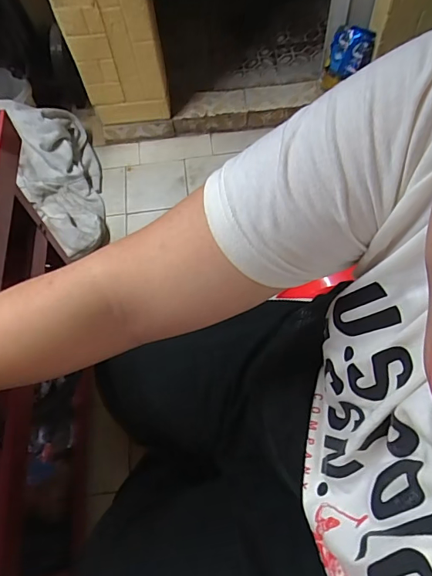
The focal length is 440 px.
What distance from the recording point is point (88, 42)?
1294mm

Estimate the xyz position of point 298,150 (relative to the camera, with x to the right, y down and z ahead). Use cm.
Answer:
(4.9, -8.2, 26.7)

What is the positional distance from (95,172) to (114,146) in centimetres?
16.5

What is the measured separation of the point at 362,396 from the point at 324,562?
0.16 meters

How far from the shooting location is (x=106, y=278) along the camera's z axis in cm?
33.1

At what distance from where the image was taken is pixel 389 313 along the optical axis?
29.5 centimetres

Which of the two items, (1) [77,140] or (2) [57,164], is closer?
(2) [57,164]

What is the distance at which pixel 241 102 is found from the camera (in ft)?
5.35

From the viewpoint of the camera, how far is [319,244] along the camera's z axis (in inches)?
11.16

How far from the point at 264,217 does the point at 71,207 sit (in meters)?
1.24

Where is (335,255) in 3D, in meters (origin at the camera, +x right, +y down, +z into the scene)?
(0.081, -0.022, 0.298)

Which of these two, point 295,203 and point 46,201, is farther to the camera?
point 46,201

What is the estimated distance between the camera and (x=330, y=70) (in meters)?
1.55

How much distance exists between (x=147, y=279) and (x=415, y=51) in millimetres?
215

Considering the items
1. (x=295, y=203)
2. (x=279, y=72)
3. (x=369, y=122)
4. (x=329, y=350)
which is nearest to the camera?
(x=369, y=122)

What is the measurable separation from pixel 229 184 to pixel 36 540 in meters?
0.93

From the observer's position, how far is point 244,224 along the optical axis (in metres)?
0.29

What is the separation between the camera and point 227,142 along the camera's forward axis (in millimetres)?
1584

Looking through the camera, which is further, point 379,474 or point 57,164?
point 57,164

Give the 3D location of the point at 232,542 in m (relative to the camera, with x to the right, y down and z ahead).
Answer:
(0.021, 0.316, 0.551)

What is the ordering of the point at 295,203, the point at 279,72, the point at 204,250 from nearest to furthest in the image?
the point at 295,203
the point at 204,250
the point at 279,72

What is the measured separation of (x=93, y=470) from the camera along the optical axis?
3.539ft

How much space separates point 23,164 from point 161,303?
4.211ft
